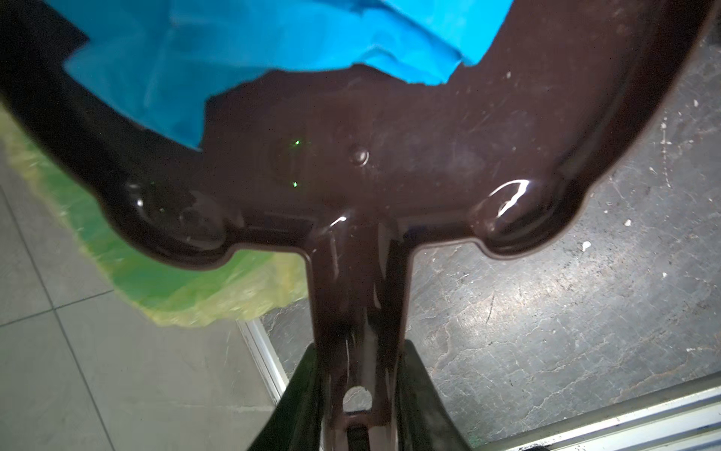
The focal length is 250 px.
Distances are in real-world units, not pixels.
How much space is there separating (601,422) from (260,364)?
53.5 centimetres

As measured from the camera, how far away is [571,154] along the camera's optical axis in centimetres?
7.8

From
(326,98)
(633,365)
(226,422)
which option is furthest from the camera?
(226,422)

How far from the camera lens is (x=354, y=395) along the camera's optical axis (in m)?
0.067

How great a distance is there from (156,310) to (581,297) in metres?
0.450

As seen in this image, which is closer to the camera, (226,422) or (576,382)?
(576,382)

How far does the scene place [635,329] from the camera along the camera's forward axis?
32.1 centimetres

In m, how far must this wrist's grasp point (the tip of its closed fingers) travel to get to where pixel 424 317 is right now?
0.310

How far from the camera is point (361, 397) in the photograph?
0.223ft

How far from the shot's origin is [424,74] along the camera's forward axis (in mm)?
61

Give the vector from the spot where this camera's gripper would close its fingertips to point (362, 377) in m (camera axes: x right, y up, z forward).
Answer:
(0.001, 0.007, -0.022)

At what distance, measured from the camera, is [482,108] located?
73 mm

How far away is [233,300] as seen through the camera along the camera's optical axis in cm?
13.3

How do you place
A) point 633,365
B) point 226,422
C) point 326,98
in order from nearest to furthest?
point 326,98 < point 633,365 < point 226,422

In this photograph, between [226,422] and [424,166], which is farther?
[226,422]

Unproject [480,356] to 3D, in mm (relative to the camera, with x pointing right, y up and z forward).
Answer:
(171, -190, 362)

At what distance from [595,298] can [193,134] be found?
0.453 metres

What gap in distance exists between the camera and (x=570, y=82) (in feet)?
0.233

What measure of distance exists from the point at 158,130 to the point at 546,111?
106 millimetres

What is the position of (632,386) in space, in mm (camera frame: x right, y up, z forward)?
(352, -208, 326)

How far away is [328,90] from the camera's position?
68 millimetres

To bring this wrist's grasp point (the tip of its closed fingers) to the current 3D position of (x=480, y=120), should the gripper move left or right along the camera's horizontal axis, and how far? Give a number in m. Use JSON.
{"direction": "right", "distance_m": 0.036}

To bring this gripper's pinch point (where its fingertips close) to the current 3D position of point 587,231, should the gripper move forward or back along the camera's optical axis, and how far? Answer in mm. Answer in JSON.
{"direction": "forward", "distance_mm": 231}

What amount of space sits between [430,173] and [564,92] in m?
0.043

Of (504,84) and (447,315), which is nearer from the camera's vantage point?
(504,84)

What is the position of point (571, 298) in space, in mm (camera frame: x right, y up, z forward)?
(279, -105, 334)

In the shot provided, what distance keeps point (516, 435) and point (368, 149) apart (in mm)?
477
